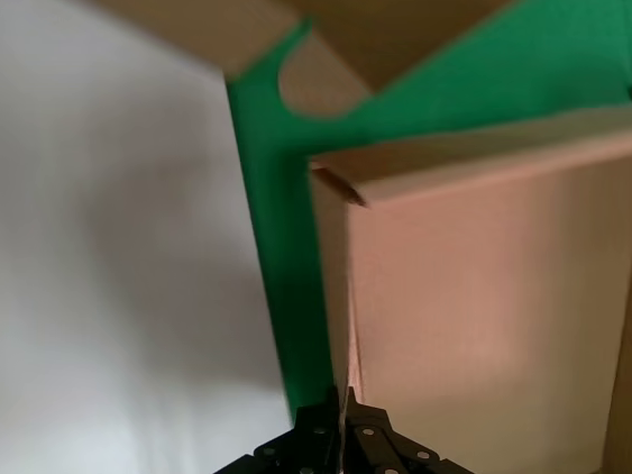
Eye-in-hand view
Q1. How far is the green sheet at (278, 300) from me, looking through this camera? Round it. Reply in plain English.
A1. 0.24 m, roughly.

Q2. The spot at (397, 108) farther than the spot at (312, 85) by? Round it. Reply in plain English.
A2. The spot at (397, 108) is 0.03 m farther back.

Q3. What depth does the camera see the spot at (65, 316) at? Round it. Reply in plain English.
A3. I'd estimate 0.20 m.

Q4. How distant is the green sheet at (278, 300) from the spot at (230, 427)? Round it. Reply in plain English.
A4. Straight line: 0.07 m.

